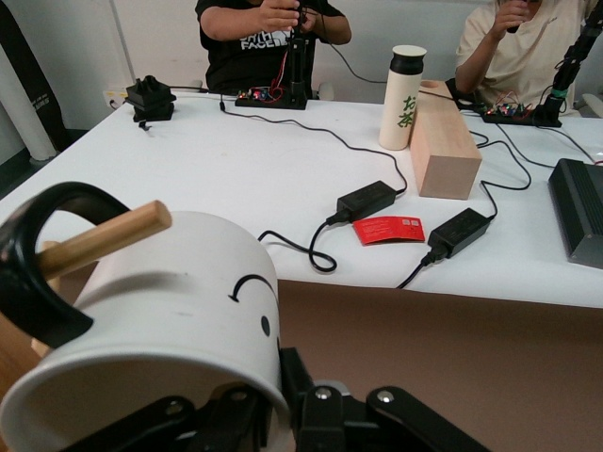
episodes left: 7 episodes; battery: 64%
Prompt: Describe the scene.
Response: A gripper is at a large white mug with a black handle, near a wooden peg-like rod. Behind it is a white table with black power adapters, cables, a wooden block and a tumbler. Two people sit at the far side near black robotic equipment.

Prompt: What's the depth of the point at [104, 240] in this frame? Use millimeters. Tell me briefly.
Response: Estimated at 117 mm.

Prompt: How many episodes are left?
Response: There are 7 episodes left.

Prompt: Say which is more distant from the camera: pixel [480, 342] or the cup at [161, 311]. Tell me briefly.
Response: pixel [480, 342]

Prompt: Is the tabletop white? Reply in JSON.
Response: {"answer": true}

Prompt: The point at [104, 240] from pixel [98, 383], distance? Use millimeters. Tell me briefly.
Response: I'd say 72 mm.

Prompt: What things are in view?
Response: In view are a mug, a wooden rod, a tumbler, a wooden block, power adapters, cables, a red card, black robotic equipment, a table and two people.

